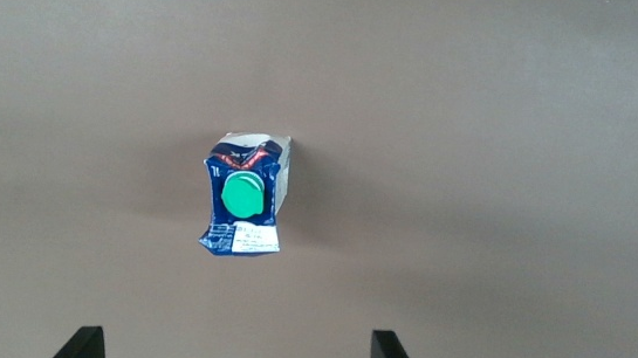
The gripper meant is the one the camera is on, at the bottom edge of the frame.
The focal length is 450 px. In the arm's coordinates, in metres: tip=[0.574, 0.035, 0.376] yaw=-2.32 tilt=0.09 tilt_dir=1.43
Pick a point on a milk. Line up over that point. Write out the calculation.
Milk: pixel (244, 197)
Where the gripper would land: (272, 218)
Error right in the image ≈ -0.020 m
Error up in the image ≈ 0.017 m
Image right, in the arm's axes = (cos(yaw), sin(yaw)) = (cos(-2.32), sin(-2.32)) = (-0.681, -0.732)
Image up, in the arm's axes = (-sin(yaw), cos(yaw)) = (0.732, -0.681)
Move = error right × image right + error up × image up = -0.020 × (-0.681, -0.732) + 0.017 × (0.732, -0.681) = (0.026, 0.003) m
Target = tip + move = (0.574, 0.035) + (0.026, 0.003) = (0.600, 0.038) m
Length of the move = √(0.026² + 0.003²) = 0.026 m
Lined up already (within 0.02 m)? 0.026 ≥ 0.02, so no
